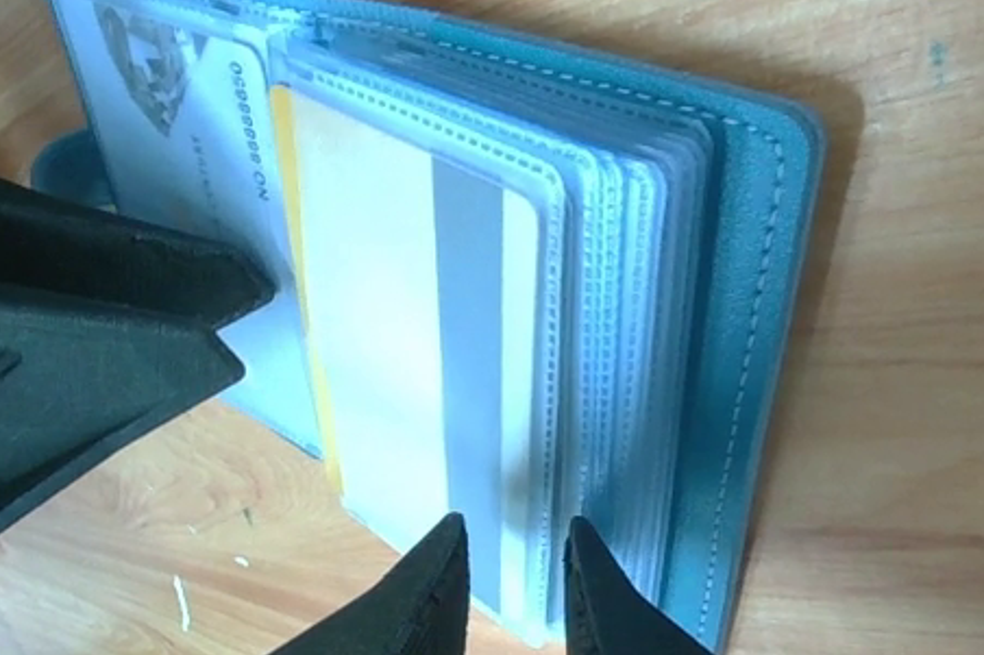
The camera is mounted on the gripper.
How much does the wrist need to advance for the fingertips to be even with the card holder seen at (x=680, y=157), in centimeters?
1.5
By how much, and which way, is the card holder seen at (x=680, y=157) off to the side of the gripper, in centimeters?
right 2.1
